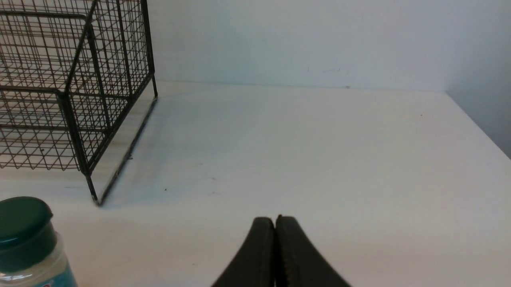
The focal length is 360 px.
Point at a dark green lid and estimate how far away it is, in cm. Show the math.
Location: (27, 233)
Edges: (28, 197), (28, 267)
Apparent span = 267 − 197 = 70 px
True span ≈ 3.8 cm
Distance from the camera = focal length × true span / apparent span = 360 × 3.8 / 70 = 19.5 cm
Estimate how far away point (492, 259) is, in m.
0.307
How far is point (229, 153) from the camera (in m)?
0.429
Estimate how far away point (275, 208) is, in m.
0.353
